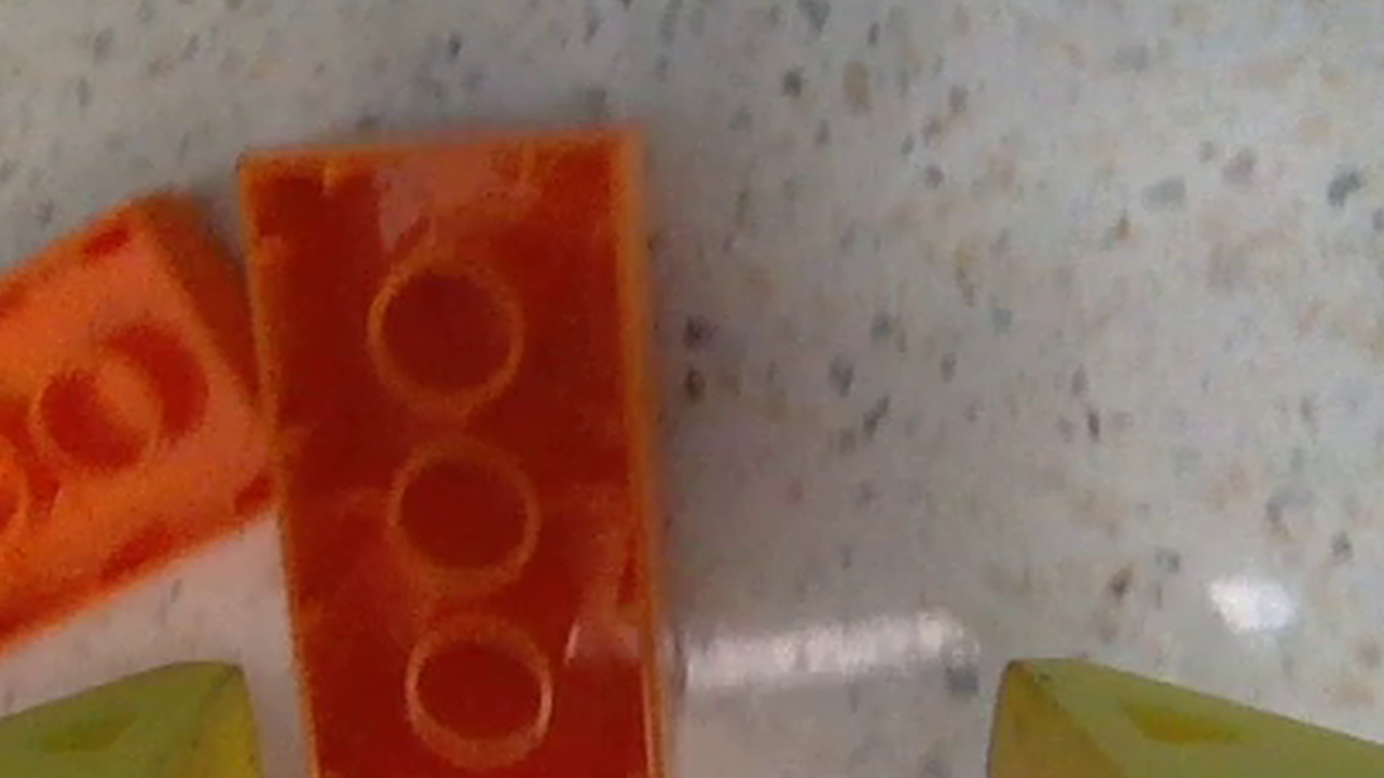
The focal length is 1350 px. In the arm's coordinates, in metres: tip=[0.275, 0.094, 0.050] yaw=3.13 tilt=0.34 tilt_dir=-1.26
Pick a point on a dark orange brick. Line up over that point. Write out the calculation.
Dark orange brick: pixel (460, 498)
Where the gripper would land: (646, 613)
Error right in the picture ≈ -0.016 m
Error up in the picture ≈ 0.010 m
Picture right, in the arm's axes = (cos(yaw), sin(yaw)) = (cos(3.13), sin(3.13)) = (-1.000, 0.012)
Picture up, in the arm's axes = (-sin(yaw), cos(yaw)) = (-0.012, -1.000)
Move = error right × picture right + error up × picture up = -0.016 × (-1.000, 0.012) + 0.010 × (-0.012, -1.000) = (0.016, -0.010) m
Target = tip + move = (0.275, 0.094) + (0.016, -0.010) = (0.291, 0.084) m
Length of the move = √(0.016² + (-0.010)²) = 0.019 m
Lined up before moving (within 0.02 m)? 0.019 < 0.02, so yes
